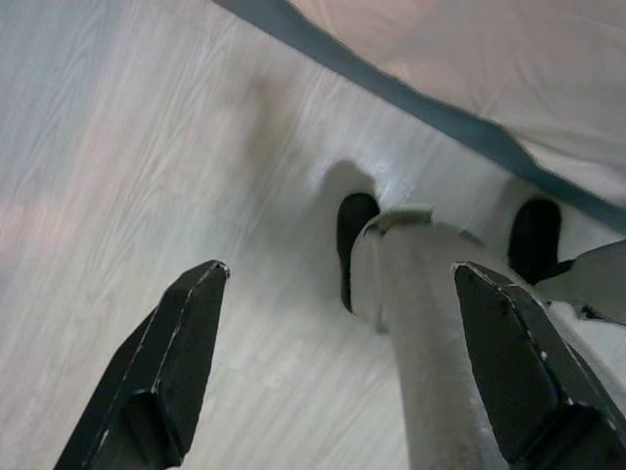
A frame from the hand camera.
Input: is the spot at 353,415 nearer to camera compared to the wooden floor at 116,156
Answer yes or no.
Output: No
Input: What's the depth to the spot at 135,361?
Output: About 70 millimetres
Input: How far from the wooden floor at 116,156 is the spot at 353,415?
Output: About 565 millimetres
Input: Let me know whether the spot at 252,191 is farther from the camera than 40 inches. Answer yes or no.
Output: No
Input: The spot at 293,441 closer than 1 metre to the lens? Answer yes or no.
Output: Yes
